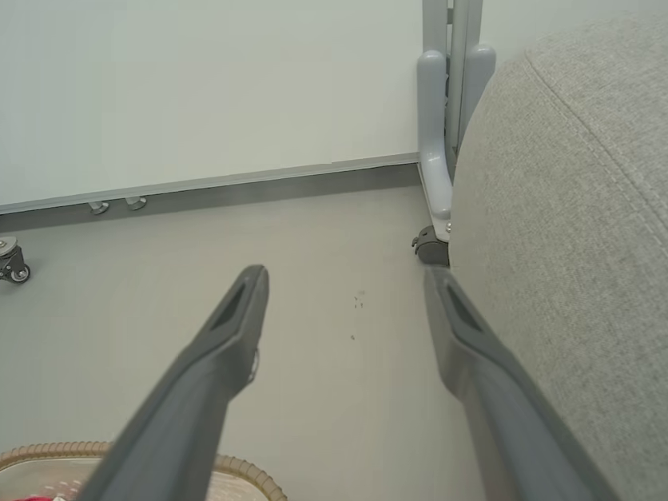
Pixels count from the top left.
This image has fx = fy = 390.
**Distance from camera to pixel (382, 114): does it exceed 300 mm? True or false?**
true

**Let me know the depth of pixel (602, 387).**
~148 mm

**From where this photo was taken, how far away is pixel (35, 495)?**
~321 mm

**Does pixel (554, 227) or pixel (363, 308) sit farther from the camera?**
pixel (363, 308)

